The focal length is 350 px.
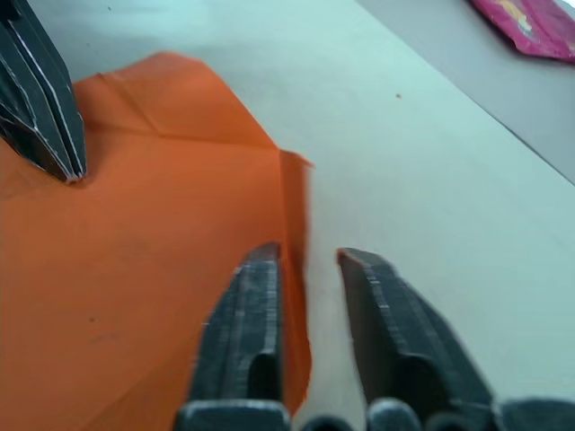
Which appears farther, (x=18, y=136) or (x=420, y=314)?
(x=18, y=136)

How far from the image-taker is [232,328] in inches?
2.51

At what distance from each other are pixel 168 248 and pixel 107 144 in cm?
5.2

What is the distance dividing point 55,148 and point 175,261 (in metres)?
0.06

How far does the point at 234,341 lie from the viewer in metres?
0.06

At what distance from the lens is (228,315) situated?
6.7 centimetres

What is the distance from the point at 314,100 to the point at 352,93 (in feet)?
0.11

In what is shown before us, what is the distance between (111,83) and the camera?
0.15 m

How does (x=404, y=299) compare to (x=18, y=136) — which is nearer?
(x=404, y=299)

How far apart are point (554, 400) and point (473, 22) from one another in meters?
0.42

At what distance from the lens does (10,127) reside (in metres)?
0.11

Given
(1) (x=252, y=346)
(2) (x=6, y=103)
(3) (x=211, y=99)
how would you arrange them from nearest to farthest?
(1) (x=252, y=346), (2) (x=6, y=103), (3) (x=211, y=99)

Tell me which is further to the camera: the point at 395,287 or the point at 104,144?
the point at 104,144

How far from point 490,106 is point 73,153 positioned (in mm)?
285

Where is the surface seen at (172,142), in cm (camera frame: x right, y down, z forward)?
(-4.6, -2.8, 14.1)

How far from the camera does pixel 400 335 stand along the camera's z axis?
6.4cm

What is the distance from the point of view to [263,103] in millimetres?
187

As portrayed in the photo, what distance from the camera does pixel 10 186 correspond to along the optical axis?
11.6 cm

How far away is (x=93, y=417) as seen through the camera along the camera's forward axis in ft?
0.28

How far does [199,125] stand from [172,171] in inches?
1.06

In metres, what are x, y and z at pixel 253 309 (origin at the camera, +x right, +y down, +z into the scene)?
(-0.007, 0.019, 0.068)

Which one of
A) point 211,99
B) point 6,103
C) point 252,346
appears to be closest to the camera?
point 252,346

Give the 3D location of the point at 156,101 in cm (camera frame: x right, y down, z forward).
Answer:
(-5.5, -4.7, 14.8)
